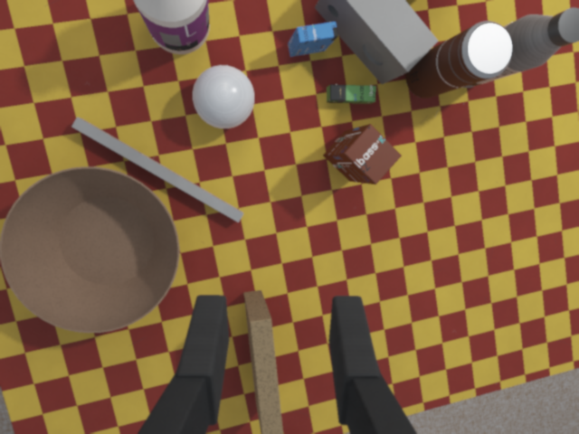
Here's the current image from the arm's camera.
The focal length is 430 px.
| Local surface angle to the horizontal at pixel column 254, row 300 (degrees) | 90° |
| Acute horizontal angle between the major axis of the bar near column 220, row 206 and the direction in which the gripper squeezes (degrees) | 31° |
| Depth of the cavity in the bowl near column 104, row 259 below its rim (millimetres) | 61 mm |
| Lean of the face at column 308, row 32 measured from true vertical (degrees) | 90° |
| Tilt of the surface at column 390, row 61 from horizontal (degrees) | 90° |
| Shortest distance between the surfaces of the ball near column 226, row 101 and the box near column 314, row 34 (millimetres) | 62 mm |
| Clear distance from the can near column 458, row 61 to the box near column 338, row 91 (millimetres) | 45 mm |
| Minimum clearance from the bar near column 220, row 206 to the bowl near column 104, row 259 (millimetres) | 27 mm |
